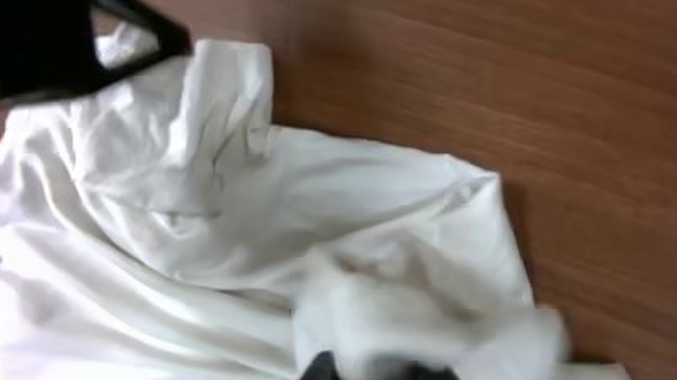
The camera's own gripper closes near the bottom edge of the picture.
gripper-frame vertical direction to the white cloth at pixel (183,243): down
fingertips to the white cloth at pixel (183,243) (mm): 285
